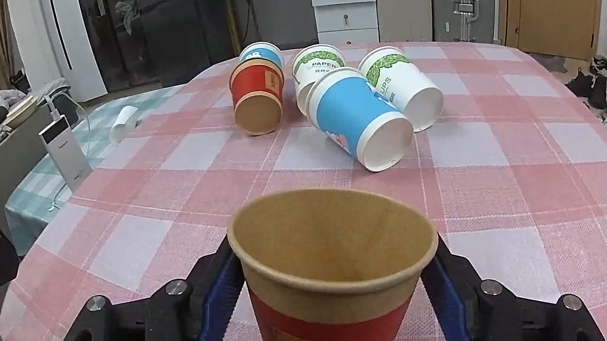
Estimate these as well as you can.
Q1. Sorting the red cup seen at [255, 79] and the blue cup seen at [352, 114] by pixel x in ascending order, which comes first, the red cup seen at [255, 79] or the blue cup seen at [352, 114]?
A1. The red cup

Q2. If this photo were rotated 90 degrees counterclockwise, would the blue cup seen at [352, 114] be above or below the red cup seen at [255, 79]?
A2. Above

